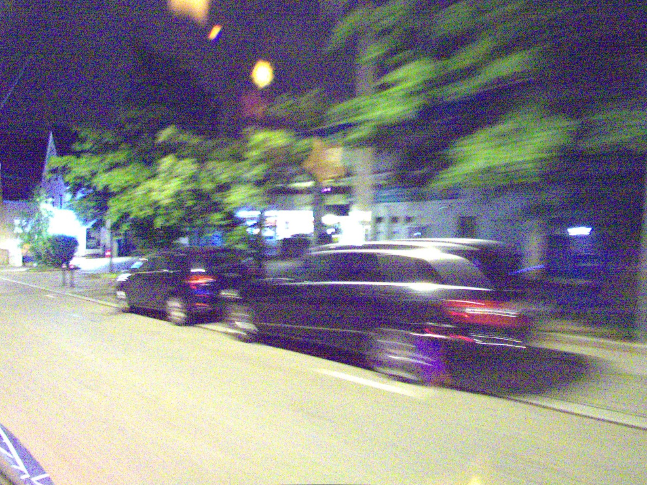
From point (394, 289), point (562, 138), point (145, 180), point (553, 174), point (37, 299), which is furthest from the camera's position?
point (145, 180)

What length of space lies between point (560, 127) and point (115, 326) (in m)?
14.2

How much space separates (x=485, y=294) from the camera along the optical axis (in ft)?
12.3

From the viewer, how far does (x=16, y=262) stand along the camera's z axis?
1531 inches

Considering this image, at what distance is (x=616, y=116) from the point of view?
479 centimetres

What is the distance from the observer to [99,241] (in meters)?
33.5

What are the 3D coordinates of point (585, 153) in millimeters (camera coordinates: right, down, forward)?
(3611, -1194, 5519)

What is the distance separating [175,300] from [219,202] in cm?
537

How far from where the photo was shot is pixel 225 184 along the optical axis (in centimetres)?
1225

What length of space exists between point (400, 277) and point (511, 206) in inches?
679

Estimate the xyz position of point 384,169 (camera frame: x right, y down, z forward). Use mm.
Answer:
(2739, -3149, 17962)

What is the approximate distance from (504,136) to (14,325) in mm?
9537

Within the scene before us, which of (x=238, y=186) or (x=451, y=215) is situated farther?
(x=451, y=215)

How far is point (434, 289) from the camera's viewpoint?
415 cm

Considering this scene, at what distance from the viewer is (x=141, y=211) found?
1427 cm

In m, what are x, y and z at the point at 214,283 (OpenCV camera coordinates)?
(-2.03, 0.75, 7.54)

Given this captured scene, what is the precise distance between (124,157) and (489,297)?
13.8 metres

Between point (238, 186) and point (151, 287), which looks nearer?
point (151, 287)

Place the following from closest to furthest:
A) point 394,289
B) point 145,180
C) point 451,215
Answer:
point 394,289 < point 145,180 < point 451,215

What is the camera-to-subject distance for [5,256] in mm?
46529

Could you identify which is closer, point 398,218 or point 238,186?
point 238,186

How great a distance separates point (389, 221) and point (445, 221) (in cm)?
367

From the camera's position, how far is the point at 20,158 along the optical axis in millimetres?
47820
